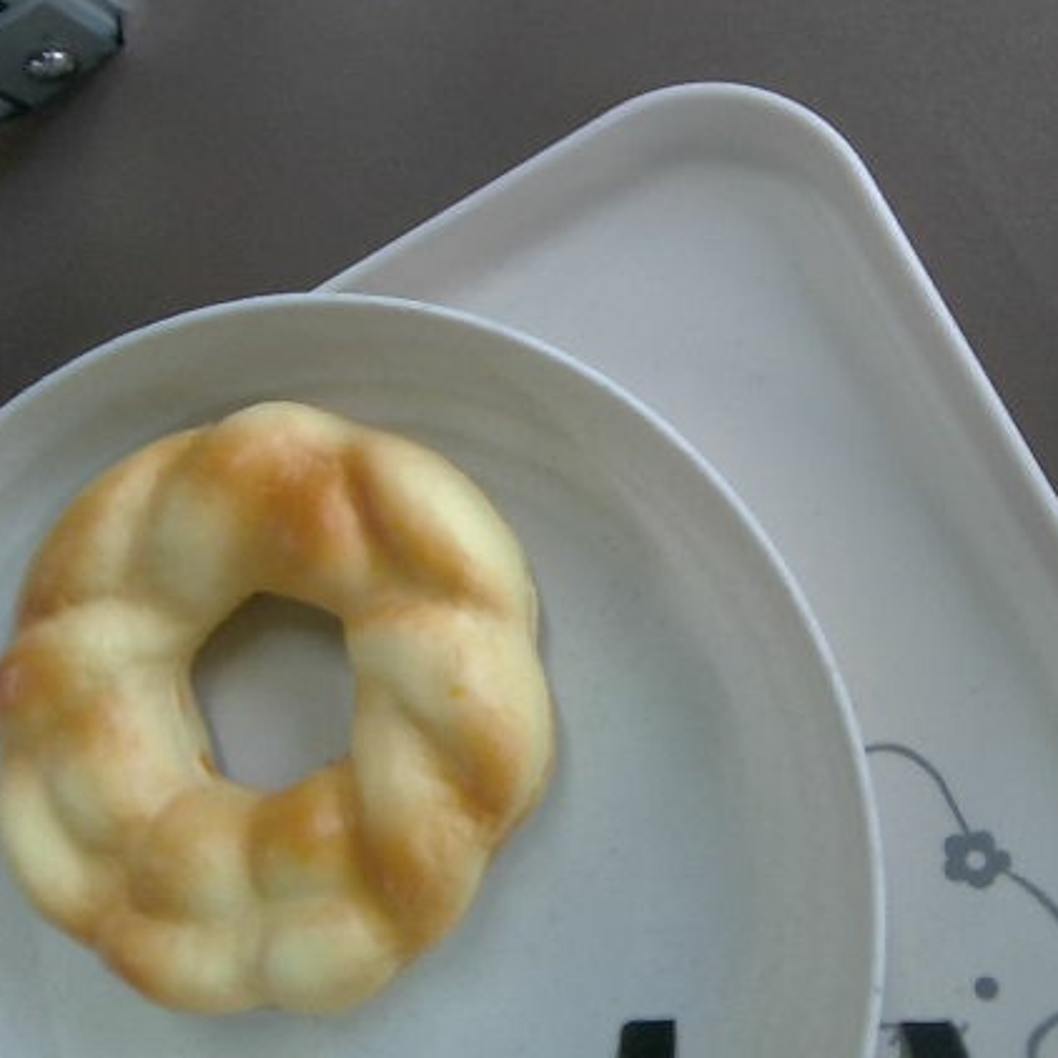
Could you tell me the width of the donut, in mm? 92 mm
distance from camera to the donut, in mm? 178 mm
